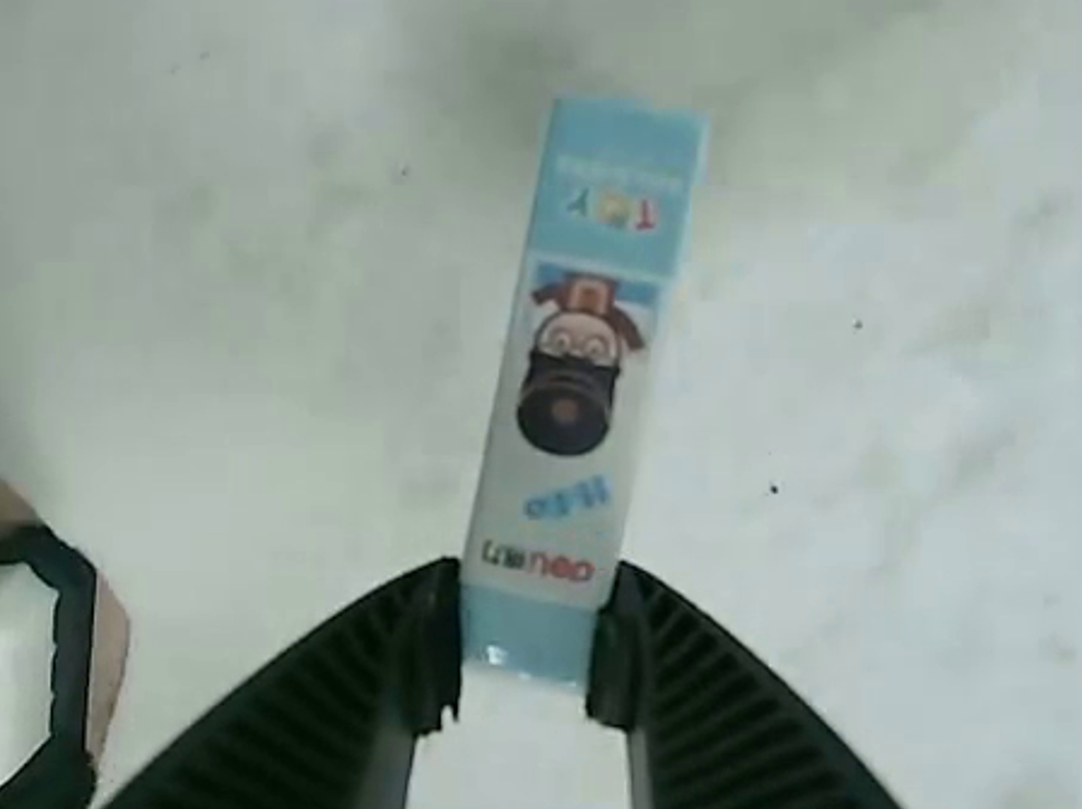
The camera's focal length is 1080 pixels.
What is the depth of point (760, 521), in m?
0.19
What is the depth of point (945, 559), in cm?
18.4
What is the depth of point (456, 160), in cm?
17.3
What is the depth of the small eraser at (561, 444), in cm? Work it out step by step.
Real span ≈ 6.6 cm
Edge pixels: (515, 667), (633, 104)
Span in pixels = √((633 − 515)² + (667 − 104)²) = 575 px
Depth = focal length × real span / span in pixels = 1080 × 6.6 / 575 = 12.4 cm
